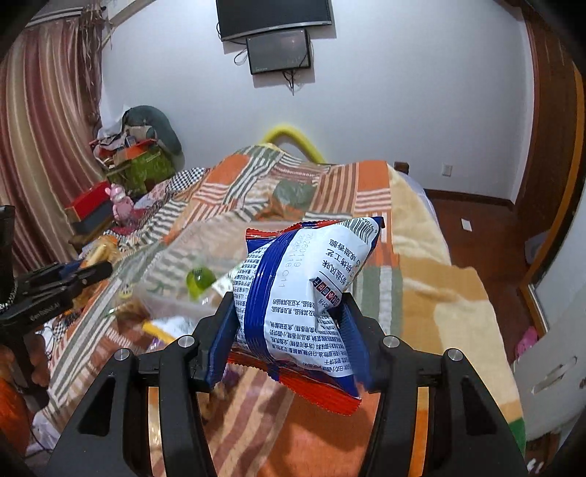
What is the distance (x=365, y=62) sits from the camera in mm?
1029

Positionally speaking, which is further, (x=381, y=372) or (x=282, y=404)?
(x=282, y=404)

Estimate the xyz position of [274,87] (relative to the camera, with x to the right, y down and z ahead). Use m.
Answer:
(-0.079, -1.044, 1.250)

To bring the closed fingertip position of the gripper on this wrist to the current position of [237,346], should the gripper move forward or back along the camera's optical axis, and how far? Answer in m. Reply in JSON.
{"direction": "back", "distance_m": 0.025}

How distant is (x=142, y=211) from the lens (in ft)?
3.179

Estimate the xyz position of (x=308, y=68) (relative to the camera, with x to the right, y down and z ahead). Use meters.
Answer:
(0.139, -1.113, 1.115)

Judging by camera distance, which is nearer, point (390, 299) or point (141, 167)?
point (390, 299)

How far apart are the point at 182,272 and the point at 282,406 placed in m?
0.287

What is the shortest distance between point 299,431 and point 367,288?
0.628 feet

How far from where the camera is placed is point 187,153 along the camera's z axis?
1.644 meters

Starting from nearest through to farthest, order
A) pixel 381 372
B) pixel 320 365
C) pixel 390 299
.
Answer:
pixel 381 372 → pixel 320 365 → pixel 390 299

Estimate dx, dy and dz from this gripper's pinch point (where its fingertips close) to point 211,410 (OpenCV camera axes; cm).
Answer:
(-7.6, 13.1, 4.4)

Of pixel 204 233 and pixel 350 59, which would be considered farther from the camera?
pixel 350 59

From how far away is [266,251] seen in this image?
0.361ft

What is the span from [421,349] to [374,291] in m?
0.097

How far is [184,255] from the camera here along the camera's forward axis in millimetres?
402

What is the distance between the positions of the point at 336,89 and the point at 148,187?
135.4 centimetres

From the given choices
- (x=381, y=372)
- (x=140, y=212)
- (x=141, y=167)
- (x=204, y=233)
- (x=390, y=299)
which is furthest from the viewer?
(x=141, y=167)

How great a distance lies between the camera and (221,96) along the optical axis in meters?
1.326

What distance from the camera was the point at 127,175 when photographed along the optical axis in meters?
1.314

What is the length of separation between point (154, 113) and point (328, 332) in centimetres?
192.3

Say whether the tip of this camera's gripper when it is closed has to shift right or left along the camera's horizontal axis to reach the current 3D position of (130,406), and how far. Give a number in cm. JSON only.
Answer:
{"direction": "left", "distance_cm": 5.0}

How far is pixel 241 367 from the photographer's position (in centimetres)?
21.3

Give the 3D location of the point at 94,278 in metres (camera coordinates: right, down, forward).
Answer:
(-0.186, 0.033, 0.158)

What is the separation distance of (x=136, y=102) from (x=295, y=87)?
4.533 feet

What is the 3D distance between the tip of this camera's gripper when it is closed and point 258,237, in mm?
44

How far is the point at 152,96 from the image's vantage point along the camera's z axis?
4.352ft
